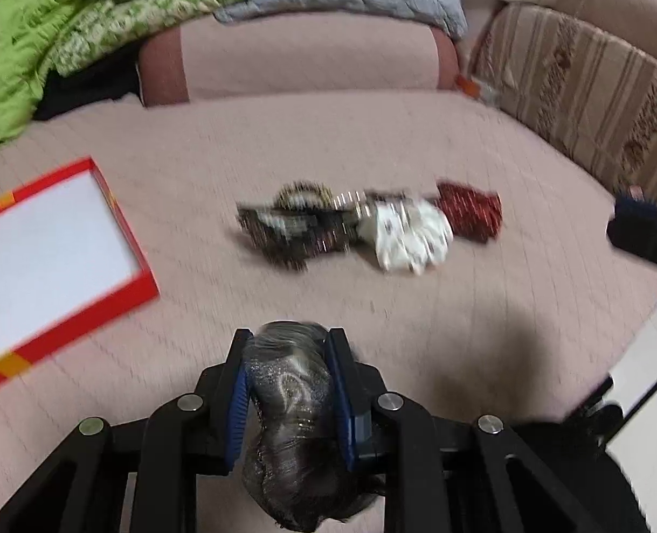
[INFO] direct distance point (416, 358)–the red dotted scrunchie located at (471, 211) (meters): 0.18
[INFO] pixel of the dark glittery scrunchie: (299, 410)
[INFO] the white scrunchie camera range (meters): 0.28
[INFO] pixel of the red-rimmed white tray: (24, 265)
